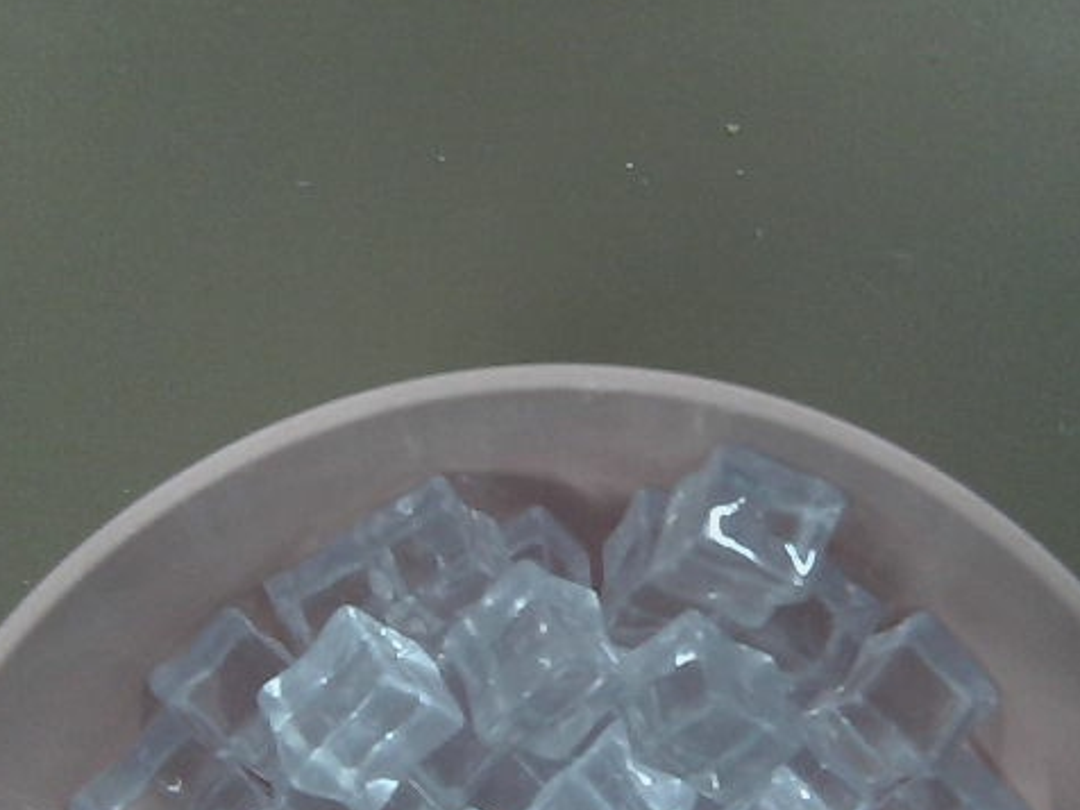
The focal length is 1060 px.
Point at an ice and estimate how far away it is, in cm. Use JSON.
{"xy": [359, 711], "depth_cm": 17.7}
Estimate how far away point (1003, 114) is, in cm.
24.2
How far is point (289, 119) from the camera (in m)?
0.240
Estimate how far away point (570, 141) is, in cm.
24.1
